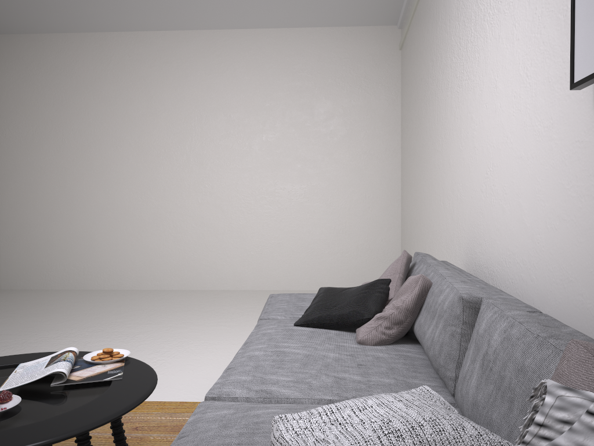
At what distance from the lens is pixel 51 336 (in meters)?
4.14

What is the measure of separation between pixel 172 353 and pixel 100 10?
13.5ft

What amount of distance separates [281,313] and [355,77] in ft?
13.8

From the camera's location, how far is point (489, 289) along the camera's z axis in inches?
77.3

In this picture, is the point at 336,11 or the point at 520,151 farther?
the point at 336,11

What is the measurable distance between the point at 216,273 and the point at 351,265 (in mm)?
1681

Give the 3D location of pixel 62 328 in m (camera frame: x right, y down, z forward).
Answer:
(-2.19, 0.90, 4.42)

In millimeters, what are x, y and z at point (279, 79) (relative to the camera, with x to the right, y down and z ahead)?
(-470, -1760, 6301)

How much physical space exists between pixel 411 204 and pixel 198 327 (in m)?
2.44

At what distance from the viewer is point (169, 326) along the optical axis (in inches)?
176

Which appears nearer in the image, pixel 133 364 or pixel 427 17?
pixel 133 364

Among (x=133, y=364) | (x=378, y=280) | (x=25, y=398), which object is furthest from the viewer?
(x=378, y=280)

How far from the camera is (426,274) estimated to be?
2.37 m

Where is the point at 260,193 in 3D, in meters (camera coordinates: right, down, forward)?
(-0.71, -0.38, 6.36)

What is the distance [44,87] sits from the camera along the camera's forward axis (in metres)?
6.45

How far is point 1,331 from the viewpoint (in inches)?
170

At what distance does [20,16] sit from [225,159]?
9.14 ft

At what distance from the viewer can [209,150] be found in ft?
20.9

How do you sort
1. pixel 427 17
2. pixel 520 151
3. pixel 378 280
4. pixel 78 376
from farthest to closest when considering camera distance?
pixel 427 17 → pixel 378 280 → pixel 520 151 → pixel 78 376

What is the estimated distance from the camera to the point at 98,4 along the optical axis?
18.1ft

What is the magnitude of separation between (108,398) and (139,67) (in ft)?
18.5

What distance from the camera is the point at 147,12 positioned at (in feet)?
18.9

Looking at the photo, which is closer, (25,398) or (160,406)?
(25,398)
